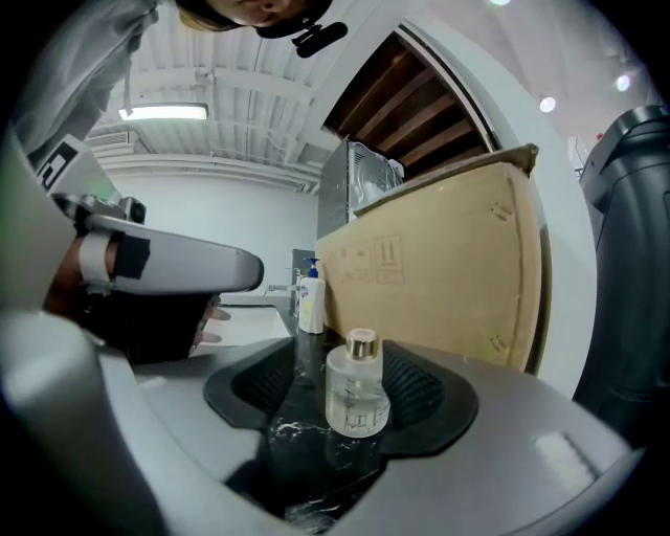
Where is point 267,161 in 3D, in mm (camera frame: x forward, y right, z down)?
(2300, -1195, -1752)

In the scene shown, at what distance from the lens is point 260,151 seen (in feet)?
6.710

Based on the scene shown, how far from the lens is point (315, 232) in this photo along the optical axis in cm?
287.3

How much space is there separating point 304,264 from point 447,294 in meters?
2.416

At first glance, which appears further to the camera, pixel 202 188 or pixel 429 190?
pixel 202 188

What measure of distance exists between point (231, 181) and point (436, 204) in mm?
3057

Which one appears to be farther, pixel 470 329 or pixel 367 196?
pixel 367 196

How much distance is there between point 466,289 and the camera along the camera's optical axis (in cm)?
13.1

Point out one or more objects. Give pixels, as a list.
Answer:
- small clear bottle (356,396)

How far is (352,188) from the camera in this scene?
3.054 ft

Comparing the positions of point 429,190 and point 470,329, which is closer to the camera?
point 470,329

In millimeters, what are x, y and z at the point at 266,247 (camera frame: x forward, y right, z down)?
(2441, -1156, -270)

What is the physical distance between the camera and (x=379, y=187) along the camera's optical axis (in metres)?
1.009

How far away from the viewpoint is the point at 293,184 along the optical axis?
2569mm

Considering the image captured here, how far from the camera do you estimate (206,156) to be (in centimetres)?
160.8

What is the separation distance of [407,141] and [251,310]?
1.950 meters

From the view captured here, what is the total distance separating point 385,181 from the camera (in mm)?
1048

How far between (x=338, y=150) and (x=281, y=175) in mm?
1554
